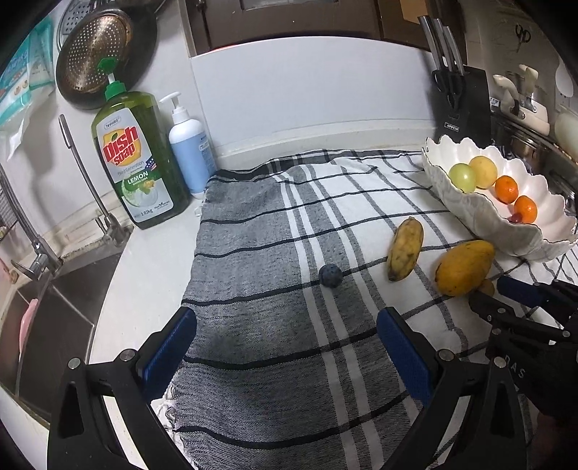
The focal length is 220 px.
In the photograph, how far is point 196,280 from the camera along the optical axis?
8.39 inches

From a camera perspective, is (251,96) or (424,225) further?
(251,96)

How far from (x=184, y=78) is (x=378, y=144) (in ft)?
1.343

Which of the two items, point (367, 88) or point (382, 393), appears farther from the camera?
point (367, 88)

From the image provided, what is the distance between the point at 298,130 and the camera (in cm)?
39.0

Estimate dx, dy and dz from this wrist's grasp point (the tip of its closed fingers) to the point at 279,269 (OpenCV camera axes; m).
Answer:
(-0.007, -0.011, 0.088)

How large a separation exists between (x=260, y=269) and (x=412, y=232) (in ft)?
0.513

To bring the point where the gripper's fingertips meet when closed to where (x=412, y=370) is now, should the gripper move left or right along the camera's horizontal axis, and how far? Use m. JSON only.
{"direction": "right", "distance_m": 0.048}

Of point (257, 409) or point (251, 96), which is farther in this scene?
point (251, 96)

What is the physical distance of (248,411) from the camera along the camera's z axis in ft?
0.406

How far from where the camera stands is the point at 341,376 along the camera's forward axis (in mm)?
135

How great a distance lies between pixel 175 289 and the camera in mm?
223

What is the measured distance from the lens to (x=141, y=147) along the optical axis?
0.798ft

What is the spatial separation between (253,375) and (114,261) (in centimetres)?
32.4

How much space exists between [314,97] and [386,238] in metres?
0.306

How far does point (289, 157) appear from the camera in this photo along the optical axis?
0.383 meters

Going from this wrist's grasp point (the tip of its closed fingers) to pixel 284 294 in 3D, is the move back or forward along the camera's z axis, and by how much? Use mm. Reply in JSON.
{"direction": "forward", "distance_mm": 65}

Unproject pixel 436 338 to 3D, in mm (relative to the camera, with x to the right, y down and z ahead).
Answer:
(120, 74, 136)

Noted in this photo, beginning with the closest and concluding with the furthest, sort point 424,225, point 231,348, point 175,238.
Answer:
point 231,348
point 424,225
point 175,238

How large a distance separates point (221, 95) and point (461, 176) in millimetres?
405

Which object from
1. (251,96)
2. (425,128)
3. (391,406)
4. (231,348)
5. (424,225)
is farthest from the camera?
(425,128)

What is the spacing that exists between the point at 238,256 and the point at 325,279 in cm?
9.8

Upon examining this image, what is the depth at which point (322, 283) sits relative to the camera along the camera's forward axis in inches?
7.58

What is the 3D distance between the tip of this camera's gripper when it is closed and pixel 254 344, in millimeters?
60

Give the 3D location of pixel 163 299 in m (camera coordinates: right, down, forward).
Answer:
(-0.135, 0.059, 0.213)

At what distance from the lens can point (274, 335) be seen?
168mm

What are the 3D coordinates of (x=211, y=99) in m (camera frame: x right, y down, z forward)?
(-0.132, -0.259, 0.316)
